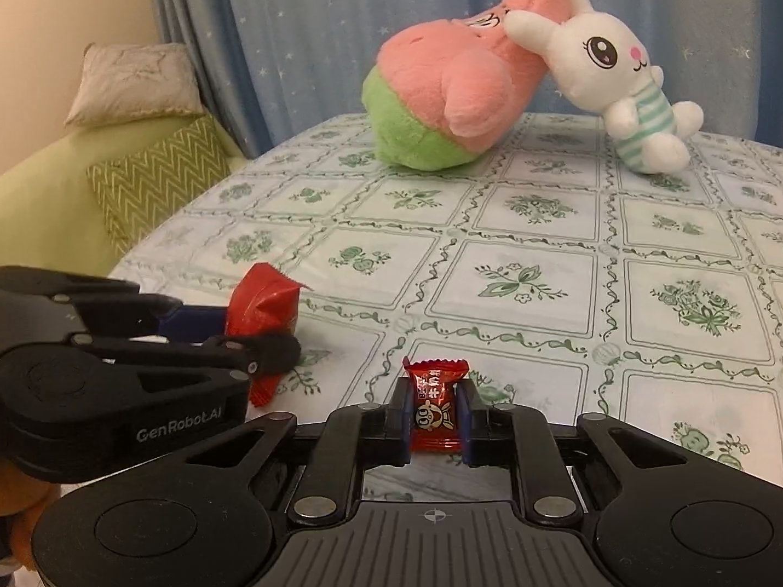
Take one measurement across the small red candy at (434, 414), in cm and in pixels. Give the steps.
Physical size ~ 3.3 cm
Endpoints: (434, 452), (436, 360)
Size in the image = sqrt((436 - 434)**2 + (452 - 360)**2) = 92 px
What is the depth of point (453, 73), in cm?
27.0
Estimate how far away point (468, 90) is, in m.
0.259
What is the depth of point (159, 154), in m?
0.860
